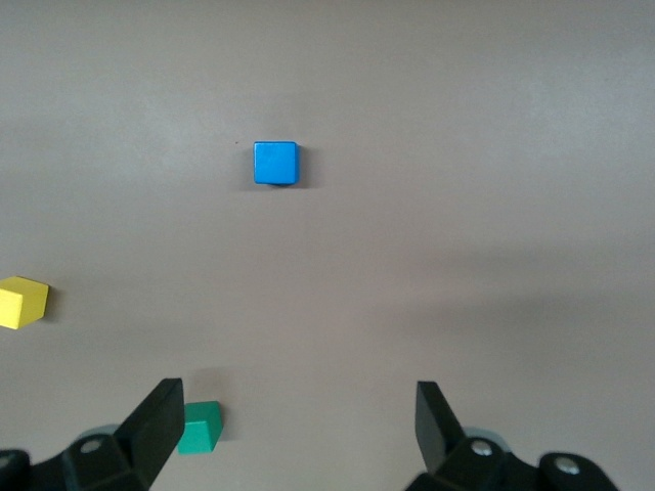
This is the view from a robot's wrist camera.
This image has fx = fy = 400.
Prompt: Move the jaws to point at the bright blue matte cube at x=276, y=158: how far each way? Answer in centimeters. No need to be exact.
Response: Left: 5 cm / up: 13 cm.

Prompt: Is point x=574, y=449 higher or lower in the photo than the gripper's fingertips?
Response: Lower.

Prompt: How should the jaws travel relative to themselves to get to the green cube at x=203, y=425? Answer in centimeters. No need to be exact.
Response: Left: 16 cm / down: 22 cm / forward: 35 cm.

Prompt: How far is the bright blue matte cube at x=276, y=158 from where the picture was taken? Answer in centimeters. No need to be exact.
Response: About 47 cm.

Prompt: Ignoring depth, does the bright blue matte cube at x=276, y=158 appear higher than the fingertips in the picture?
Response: Yes.

